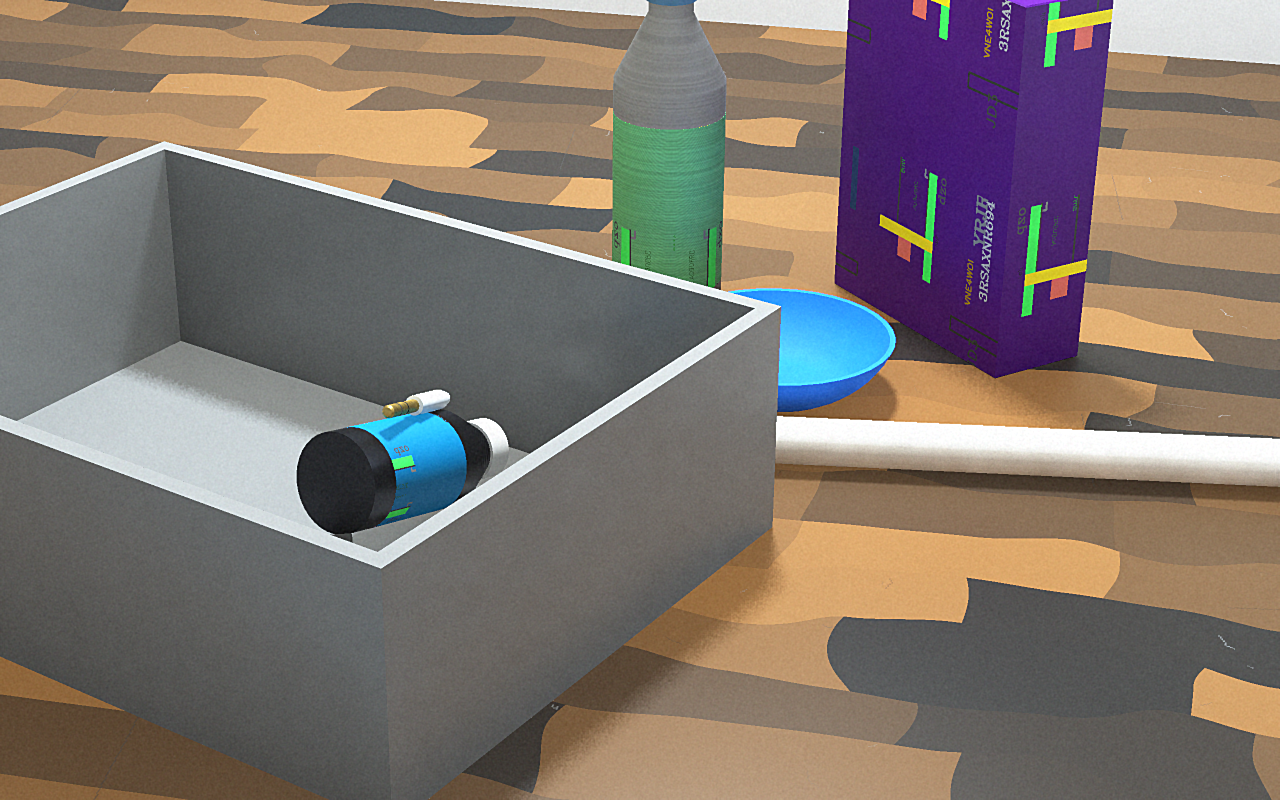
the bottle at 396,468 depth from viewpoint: 109 cm
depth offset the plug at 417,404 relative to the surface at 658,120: -21 cm
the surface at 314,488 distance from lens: 110 cm
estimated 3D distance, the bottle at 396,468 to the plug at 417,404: 4 cm
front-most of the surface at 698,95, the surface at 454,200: the surface at 698,95
